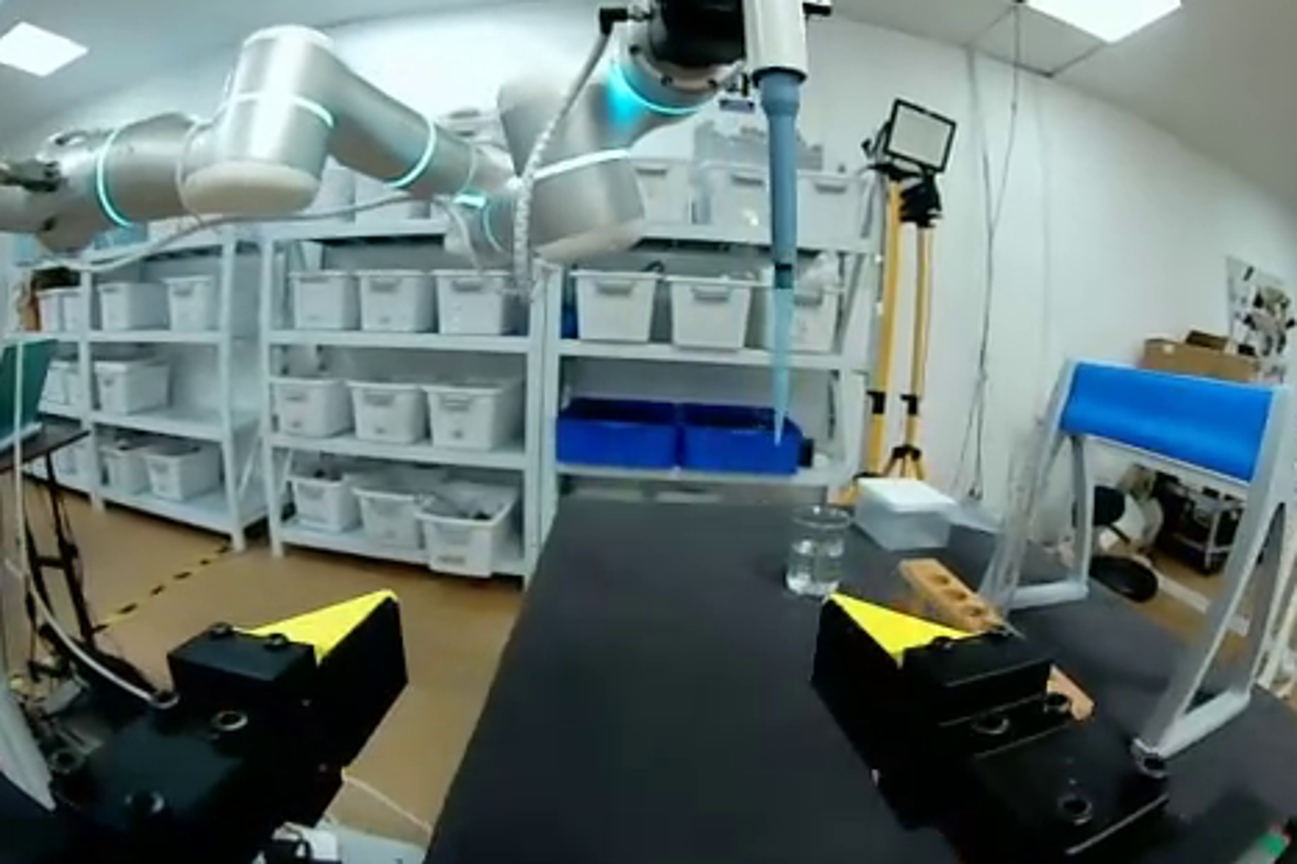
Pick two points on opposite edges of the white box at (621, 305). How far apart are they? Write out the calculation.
Actual size ≈ 25.1 cm
Opposite edges: (579, 305), (654, 305)
Size in the image = 654 − 579 = 75 px
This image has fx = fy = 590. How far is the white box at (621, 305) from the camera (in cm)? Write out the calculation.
Distance from the camera = focal length × actual size / size in the image = 590 × 25.1 / 75 = 197.5 cm
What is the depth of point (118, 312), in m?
2.156
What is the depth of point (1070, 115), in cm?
227.7
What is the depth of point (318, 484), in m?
2.206
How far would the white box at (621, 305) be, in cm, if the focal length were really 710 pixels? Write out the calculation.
Distance from the camera = focal length × actual size / size in the image = 710 × 25.1 / 75 = 237.6 cm
